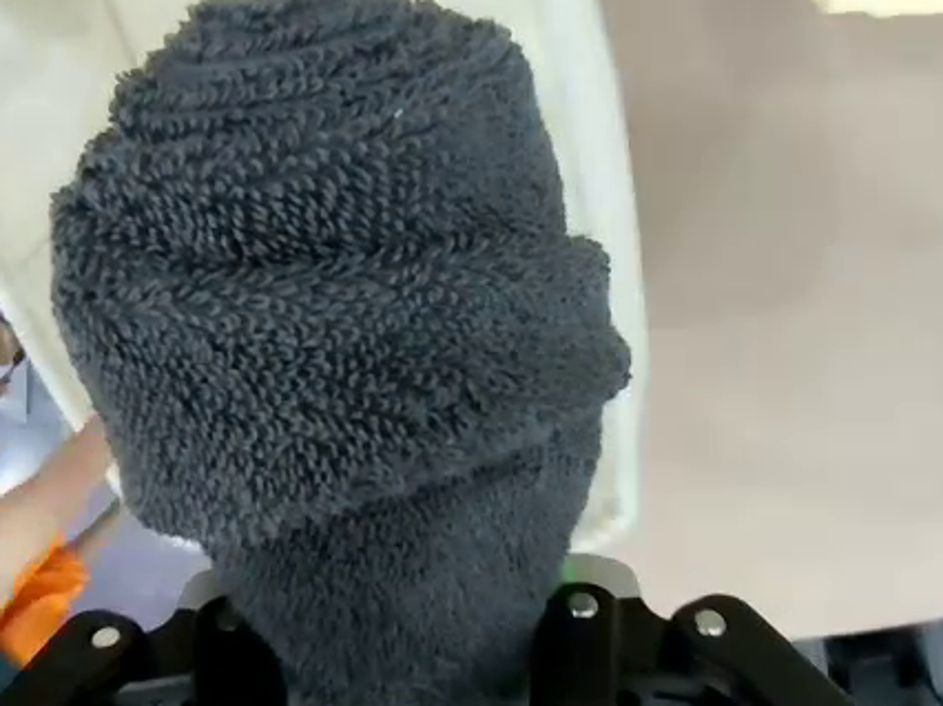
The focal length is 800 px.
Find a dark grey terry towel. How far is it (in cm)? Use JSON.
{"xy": [350, 357], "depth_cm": 8.4}
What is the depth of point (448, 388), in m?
0.09
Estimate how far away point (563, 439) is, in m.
0.10
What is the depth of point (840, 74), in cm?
30.3
